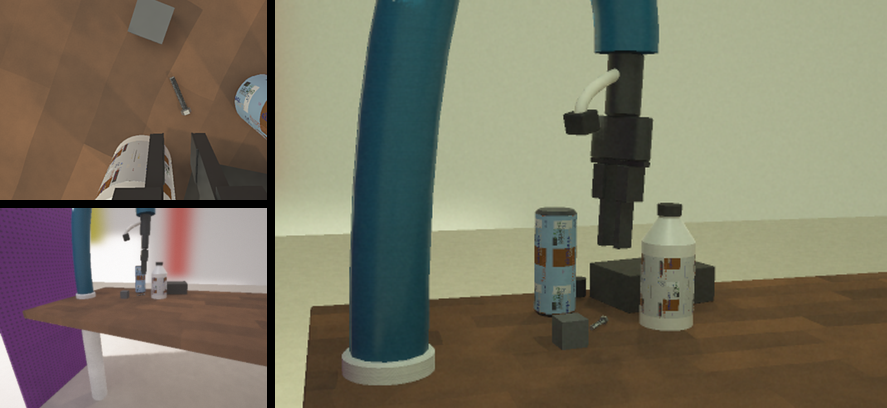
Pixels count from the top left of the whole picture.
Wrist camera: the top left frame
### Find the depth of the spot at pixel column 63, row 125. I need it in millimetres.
255 mm

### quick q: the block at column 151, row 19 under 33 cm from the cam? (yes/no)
yes

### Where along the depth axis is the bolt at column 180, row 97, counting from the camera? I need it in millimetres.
227 mm

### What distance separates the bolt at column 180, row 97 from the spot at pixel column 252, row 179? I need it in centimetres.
11.6 cm

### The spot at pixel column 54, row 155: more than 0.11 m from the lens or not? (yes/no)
yes

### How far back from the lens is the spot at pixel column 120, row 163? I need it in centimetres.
19.6 cm

